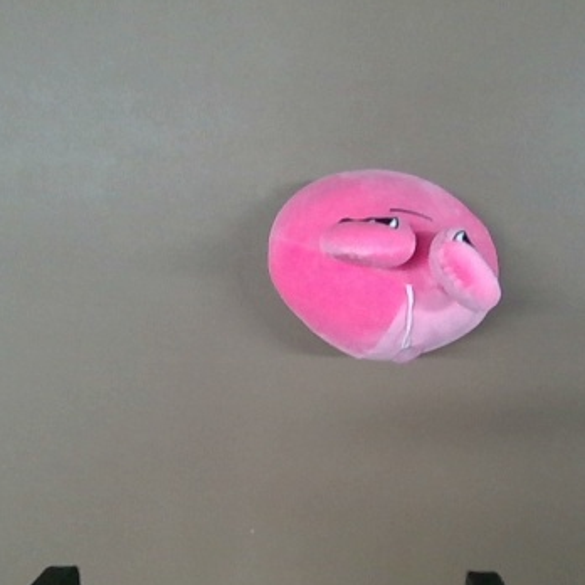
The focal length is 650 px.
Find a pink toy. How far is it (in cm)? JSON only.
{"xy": [385, 266], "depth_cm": 42.0}
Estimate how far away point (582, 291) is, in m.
0.591
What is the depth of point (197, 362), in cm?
61.7
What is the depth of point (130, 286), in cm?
60.3
